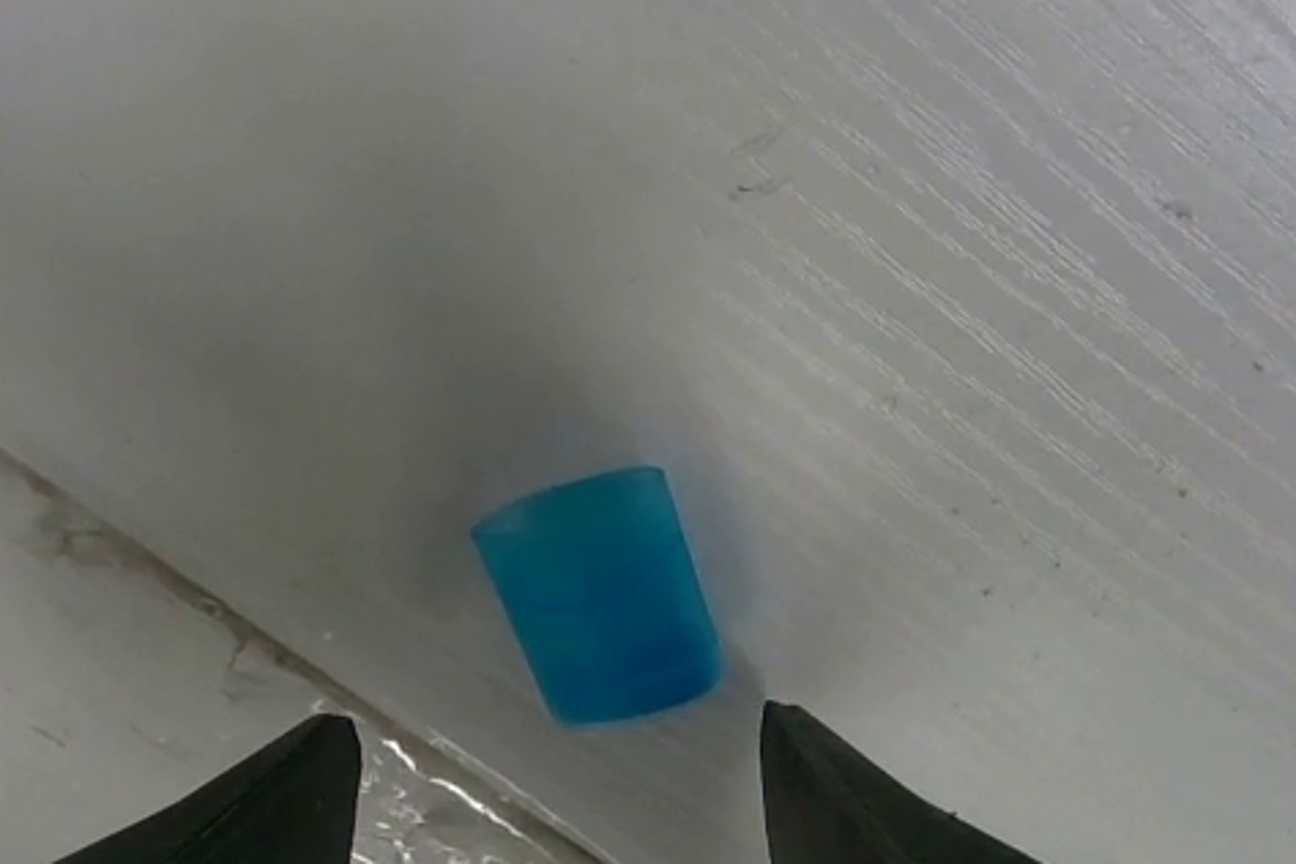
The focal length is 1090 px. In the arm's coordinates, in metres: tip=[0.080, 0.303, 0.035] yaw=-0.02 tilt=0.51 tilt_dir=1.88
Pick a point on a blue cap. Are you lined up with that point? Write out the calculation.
Blue cap: pixel (586, 559)
Going straight down, the gripper lands at: (562, 722)
Gap right in the picture ≈ 0.004 m
Gap up in the picture ≈ 0.025 m
Picture right, in the arm's axes = (cos(yaw), sin(yaw)) = (cos(-0.02), sin(-0.02)) = (1.000, -0.020)
Picture up, in the arm's axes = (-sin(yaw), cos(yaw)) = (0.020, 1.000)
Move = gap right * picture right + gap up * picture up = 0.004 * (1.000, -0.020) + 0.025 * (0.020, 1.000) = (0.005, 0.025) m
New position = tip + move = (0.080, 0.303) + (0.005, 0.025) = (0.085, 0.328) m
Distance to move = sqrt(0.005^2 + 0.025^2) = 0.025 m
Lined up (within 0.02 m)? 0.025 >= 0.02, so no
